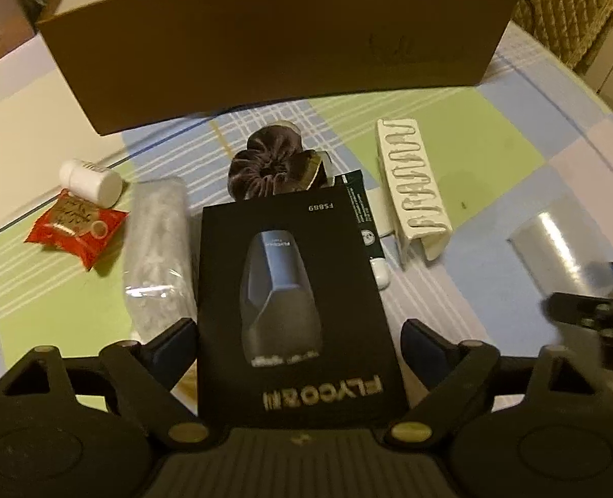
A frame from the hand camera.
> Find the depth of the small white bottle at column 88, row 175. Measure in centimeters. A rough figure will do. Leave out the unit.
23
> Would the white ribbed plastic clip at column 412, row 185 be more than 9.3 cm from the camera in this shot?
Yes.
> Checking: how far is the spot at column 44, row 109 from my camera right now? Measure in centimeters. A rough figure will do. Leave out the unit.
28
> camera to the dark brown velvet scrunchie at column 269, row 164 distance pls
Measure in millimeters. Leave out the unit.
221
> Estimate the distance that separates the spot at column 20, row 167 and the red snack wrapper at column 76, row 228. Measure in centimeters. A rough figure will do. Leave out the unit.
12
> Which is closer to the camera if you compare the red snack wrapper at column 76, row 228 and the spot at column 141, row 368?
spot at column 141, row 368
